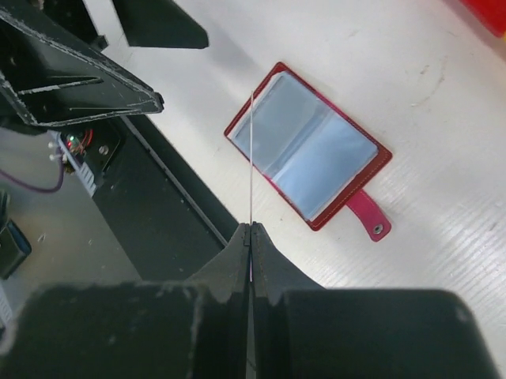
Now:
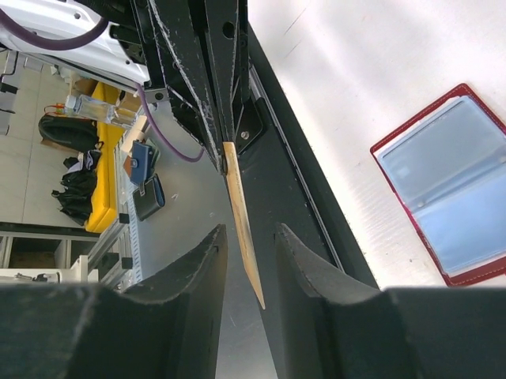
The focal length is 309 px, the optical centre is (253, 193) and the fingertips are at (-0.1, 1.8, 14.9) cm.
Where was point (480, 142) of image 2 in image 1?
[303, 106]
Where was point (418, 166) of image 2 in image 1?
[265, 137]
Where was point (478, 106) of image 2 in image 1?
[294, 78]
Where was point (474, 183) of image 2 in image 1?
[308, 140]
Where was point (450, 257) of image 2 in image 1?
[307, 204]
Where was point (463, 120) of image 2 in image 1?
[287, 91]
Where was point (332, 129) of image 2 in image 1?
[187, 124]
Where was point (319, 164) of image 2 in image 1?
[184, 160]
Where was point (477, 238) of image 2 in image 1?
[321, 182]
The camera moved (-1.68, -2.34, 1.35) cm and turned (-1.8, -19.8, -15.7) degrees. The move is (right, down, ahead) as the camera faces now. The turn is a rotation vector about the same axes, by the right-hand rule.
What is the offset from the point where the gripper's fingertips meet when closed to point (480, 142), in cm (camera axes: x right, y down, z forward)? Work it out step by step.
Match in image 1: (303, 106)
Lens distortion: small, but the shift is too small to rely on once the turn is undone
Depth by eye ≈ 25.6 cm
Right of the camera ≈ 19.0 cm
Down from the camera ≈ -4.3 cm
From the fingertips = (right, down, depth) − fingertips = (19.0, -4.3, 25.6) − (-0.1, 1.8, 14.9) = (19.1, -6.1, 10.7) cm
Would the fingertips close on that exact spot? no
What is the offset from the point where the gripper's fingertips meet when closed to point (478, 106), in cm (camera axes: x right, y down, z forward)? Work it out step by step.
Match in image 1: (294, 78)
Lens distortion: small, but the shift is too small to rely on once the turn is undone
Depth by eye ≈ 26.2 cm
Right of the camera ≈ 19.3 cm
Down from the camera ≈ -7.5 cm
From the fingertips = (right, down, depth) − fingertips = (19.3, -7.5, 26.2) − (-0.1, 1.8, 14.9) = (19.4, -9.3, 11.3) cm
Would the fingertips close on that exact spot? no
